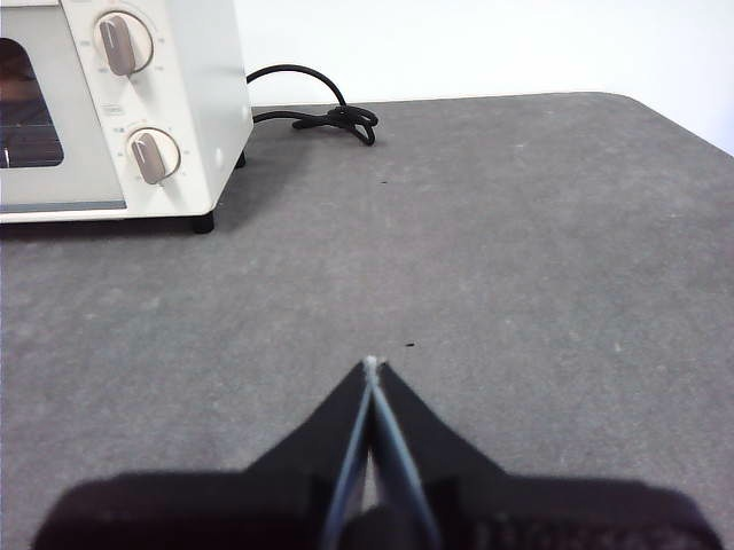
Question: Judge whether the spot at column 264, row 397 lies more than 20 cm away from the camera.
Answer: yes

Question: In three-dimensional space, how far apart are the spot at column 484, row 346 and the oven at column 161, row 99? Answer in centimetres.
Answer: Around 27.2 cm, point to point.

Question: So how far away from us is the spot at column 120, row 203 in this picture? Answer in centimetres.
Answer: I'd estimate 40.1 cm.

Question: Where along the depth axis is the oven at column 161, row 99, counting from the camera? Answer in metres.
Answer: Depth: 0.355 m.

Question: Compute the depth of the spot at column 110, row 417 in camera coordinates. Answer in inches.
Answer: I'd say 10.8 in.

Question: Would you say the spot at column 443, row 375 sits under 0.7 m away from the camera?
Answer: yes

